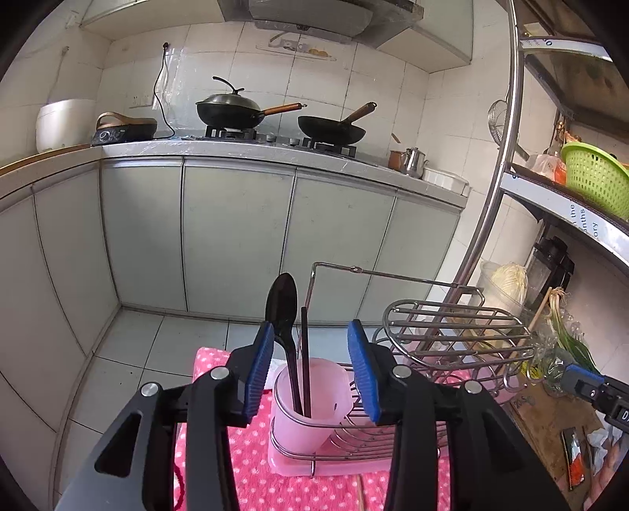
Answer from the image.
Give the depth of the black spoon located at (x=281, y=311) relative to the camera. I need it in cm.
16.0cm

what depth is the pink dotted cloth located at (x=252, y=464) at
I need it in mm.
214mm

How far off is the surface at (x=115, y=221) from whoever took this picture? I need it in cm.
70.8cm

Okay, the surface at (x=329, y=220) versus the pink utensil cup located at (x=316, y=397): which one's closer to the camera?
The pink utensil cup located at (x=316, y=397)

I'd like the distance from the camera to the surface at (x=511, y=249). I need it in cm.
68.2cm

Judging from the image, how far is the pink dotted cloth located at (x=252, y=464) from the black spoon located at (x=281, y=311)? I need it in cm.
22.3cm

